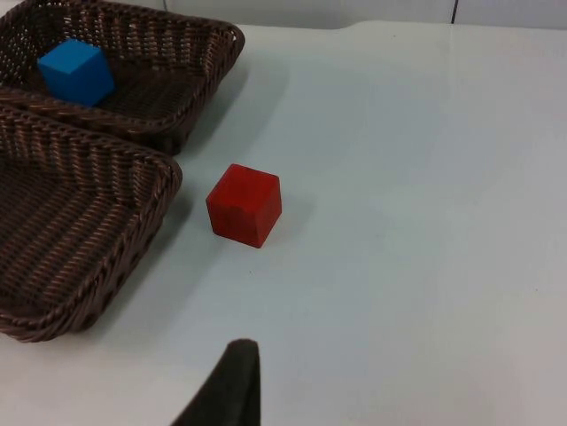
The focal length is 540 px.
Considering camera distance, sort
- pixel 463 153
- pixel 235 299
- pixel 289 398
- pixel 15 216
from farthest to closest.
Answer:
pixel 463 153 → pixel 15 216 → pixel 235 299 → pixel 289 398

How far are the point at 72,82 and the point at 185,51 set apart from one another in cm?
13.5

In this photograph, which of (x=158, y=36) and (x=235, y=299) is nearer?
(x=235, y=299)

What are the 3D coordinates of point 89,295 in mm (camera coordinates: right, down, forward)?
(-140, 49, 395)

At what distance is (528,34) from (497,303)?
414 mm

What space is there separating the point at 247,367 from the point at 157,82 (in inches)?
23.15

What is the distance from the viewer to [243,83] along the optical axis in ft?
2.131

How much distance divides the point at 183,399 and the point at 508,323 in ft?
0.847

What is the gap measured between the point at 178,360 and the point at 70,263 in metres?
0.134

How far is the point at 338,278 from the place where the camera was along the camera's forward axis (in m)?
0.465

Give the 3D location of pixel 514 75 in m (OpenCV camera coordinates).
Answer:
(0.269, -0.177, 0.634)

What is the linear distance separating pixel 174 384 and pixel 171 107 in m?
0.318

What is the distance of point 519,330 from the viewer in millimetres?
425

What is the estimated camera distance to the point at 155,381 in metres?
0.413

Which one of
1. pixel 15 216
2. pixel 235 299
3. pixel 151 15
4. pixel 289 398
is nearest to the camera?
pixel 289 398

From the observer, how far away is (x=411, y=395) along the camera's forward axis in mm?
396

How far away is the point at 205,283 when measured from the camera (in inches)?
18.41

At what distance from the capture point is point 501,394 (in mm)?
393

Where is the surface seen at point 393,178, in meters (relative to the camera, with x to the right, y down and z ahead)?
(0.111, -0.050, 0.537)

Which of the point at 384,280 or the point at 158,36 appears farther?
the point at 158,36

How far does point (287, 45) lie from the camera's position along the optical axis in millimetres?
698

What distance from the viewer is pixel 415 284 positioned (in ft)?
1.499

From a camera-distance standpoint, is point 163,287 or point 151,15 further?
point 151,15
